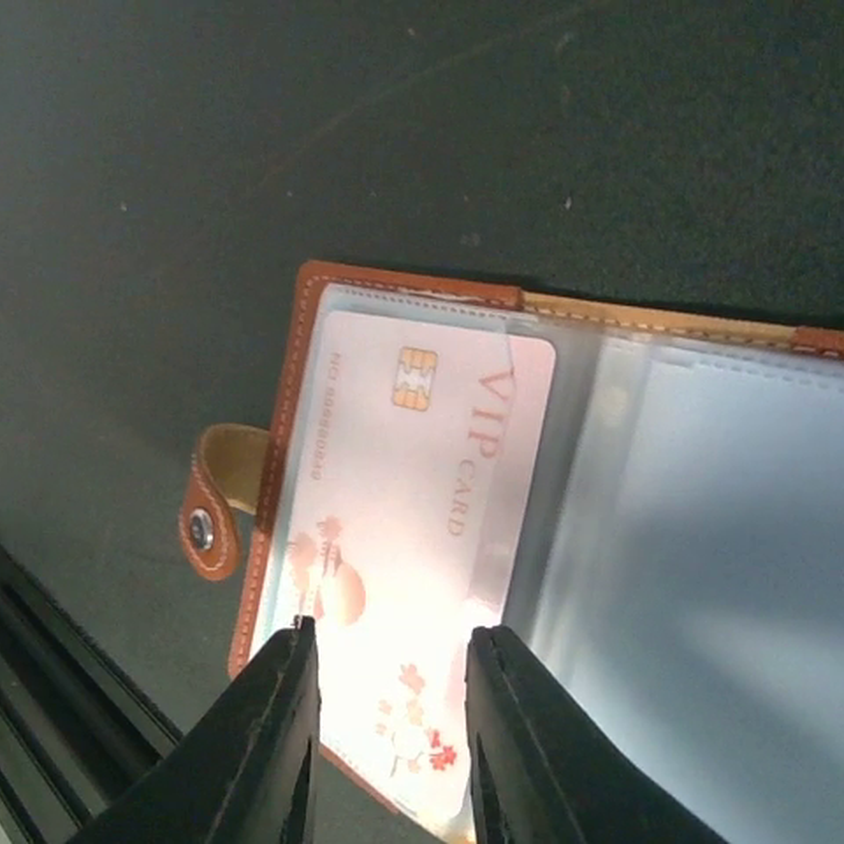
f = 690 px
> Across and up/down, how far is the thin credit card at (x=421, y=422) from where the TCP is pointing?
right 6mm, up 15mm
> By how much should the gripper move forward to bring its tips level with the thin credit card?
46mm
